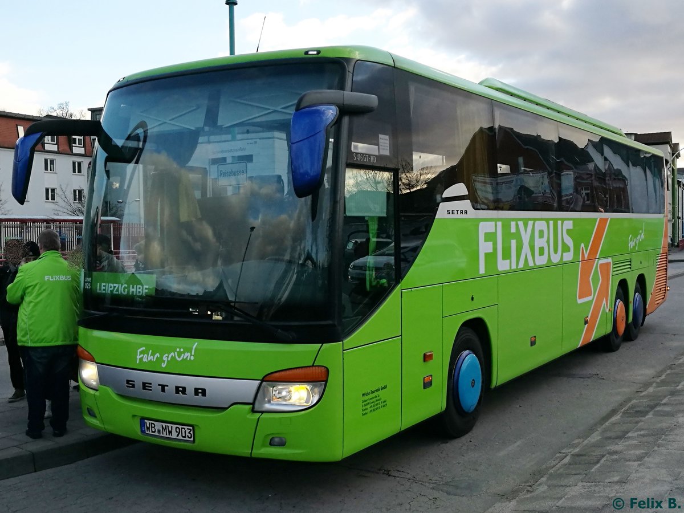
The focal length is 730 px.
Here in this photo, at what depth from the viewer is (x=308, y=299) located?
16.0 ft

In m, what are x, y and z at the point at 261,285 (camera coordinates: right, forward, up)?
(-0.54, 4.91, -0.20)

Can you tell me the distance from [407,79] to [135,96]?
2168 mm

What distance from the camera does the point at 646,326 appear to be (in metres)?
14.7

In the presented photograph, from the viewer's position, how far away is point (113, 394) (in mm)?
5441

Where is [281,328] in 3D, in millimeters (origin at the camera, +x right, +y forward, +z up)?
(-403, 4848, -479)

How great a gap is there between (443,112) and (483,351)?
2.43 metres

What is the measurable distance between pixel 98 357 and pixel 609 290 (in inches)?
316

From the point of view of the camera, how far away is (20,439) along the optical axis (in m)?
6.41

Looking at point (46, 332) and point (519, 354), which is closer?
point (46, 332)

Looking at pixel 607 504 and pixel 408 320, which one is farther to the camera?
pixel 408 320

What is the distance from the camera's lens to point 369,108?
495cm

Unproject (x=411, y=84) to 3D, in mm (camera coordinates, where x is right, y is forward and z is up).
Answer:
(573, 5984, 1414)

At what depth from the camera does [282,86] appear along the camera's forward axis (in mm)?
5176

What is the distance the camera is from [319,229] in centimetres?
492

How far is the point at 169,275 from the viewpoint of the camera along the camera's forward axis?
17.1ft

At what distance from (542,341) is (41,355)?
5.40 meters

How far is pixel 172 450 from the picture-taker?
652cm

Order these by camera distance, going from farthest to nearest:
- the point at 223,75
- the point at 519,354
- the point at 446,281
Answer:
the point at 519,354 → the point at 446,281 → the point at 223,75

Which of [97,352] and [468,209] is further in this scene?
[468,209]

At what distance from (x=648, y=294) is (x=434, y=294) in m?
8.63

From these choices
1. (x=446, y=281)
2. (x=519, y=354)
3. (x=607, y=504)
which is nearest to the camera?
(x=607, y=504)

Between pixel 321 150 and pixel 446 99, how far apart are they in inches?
108
